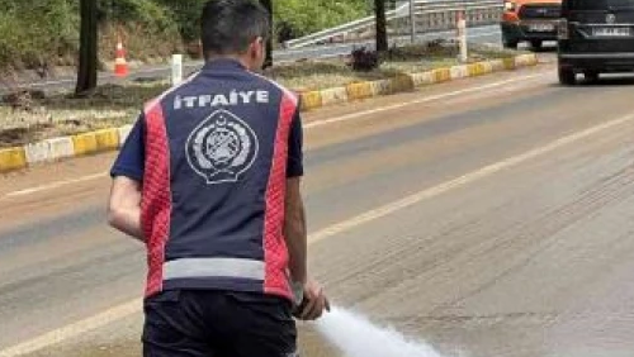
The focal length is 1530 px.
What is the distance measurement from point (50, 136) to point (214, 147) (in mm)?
14803

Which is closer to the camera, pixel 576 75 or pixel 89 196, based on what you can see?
pixel 89 196

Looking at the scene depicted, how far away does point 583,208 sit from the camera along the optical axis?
10.8 m

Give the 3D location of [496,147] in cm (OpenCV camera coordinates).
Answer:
(179, -31, 1522)

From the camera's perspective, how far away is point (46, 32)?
1469 inches

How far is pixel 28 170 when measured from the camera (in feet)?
54.1

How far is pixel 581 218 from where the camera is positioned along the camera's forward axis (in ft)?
34.2

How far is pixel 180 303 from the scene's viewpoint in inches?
150

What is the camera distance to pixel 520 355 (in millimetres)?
6697

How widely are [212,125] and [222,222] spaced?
0.24 meters

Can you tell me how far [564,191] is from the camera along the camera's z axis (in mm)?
11714

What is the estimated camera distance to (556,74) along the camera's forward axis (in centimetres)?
2704

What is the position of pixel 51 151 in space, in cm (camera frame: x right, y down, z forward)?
(-297, -30, 1749)

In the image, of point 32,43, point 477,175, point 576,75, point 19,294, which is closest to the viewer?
point 19,294

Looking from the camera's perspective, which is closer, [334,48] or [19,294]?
[19,294]

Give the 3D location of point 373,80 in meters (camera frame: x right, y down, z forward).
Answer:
(0.94, -1.62, 25.39)

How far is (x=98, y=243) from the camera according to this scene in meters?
10.7

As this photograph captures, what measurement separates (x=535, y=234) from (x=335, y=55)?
2699cm

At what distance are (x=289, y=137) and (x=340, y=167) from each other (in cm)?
1049

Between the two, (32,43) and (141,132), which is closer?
(141,132)

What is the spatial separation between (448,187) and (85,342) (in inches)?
212

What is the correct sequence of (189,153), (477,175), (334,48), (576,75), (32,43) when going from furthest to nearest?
(334,48), (32,43), (576,75), (477,175), (189,153)

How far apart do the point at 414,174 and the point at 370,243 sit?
12.0 feet
